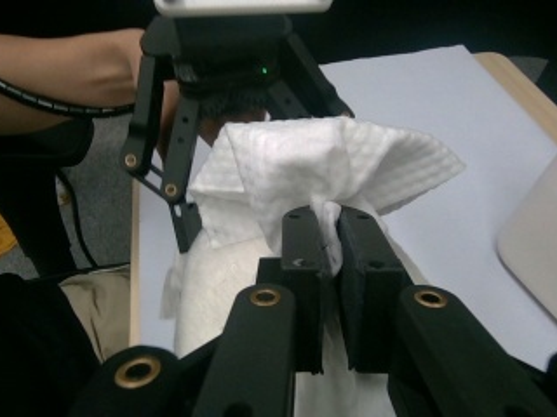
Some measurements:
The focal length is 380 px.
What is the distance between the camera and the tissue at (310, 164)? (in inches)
3.9 inches
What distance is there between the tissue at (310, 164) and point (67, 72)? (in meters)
0.283 meters
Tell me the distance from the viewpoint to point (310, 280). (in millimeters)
75 millimeters
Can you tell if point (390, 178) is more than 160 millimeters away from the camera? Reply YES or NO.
NO
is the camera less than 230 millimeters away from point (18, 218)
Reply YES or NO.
NO
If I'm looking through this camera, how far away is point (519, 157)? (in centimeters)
45.0 centimeters
